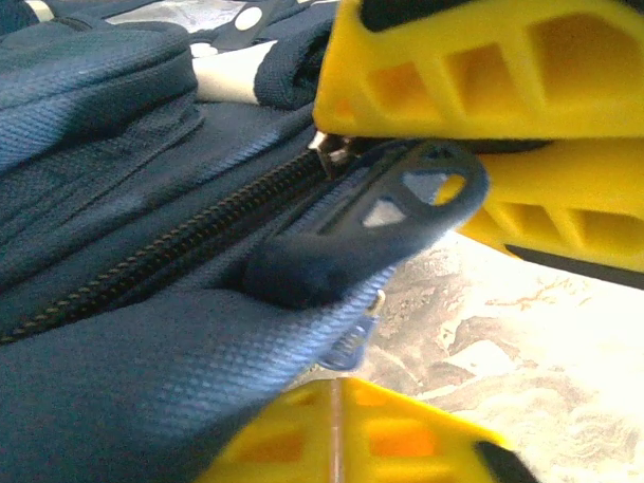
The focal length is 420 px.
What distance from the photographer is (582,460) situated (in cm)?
19.8

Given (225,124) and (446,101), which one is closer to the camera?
(446,101)

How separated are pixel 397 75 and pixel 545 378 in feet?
0.703

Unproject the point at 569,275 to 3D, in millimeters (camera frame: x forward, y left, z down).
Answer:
(276, -166, 23)

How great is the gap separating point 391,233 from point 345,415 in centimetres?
3.3

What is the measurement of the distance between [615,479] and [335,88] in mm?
230

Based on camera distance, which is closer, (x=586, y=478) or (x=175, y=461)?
(x=175, y=461)

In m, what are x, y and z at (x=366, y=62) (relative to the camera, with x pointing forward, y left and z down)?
(0.068, -0.007, -0.029)

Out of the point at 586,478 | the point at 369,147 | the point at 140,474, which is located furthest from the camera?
the point at 586,478

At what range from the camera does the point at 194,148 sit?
99mm

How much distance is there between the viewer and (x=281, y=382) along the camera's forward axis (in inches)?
2.53

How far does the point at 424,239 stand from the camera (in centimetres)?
6.0

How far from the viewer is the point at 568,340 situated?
0.242 meters

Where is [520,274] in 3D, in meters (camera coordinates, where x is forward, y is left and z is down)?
(0.271, -0.130, 0.021)

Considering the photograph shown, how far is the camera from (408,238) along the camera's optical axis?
0.199ft

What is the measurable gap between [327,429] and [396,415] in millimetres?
13

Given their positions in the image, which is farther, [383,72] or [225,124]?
[225,124]

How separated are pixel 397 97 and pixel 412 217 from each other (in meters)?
0.023

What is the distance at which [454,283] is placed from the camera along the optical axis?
0.257 meters

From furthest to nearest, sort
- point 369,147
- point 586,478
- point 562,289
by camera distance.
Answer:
point 562,289 > point 586,478 > point 369,147

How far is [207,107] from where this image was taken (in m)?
0.114

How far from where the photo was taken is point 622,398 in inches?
8.78
